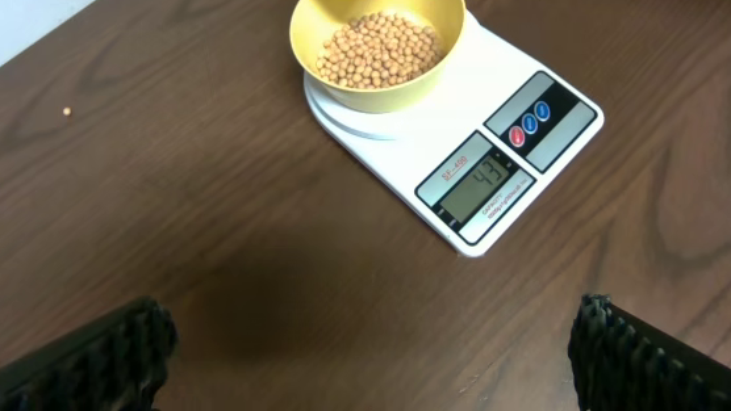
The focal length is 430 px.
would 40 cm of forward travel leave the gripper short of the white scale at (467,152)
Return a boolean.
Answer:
false
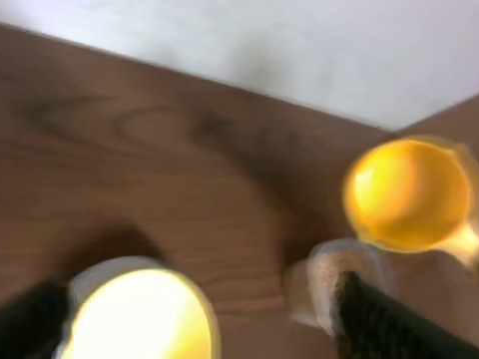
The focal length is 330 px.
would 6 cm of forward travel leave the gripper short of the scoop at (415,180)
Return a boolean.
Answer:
true
